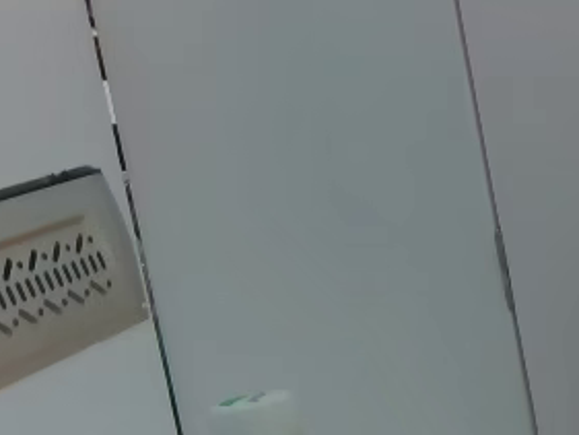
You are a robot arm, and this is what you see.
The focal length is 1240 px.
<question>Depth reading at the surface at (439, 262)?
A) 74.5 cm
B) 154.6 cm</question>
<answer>A</answer>
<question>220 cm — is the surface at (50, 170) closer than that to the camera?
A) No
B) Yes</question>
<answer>B</answer>
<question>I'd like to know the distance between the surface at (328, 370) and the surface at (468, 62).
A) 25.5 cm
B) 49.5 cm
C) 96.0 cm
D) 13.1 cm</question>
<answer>A</answer>
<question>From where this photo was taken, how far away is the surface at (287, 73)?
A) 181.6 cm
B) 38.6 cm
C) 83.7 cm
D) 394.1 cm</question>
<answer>C</answer>
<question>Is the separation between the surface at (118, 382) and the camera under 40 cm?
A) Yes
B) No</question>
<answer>B</answer>
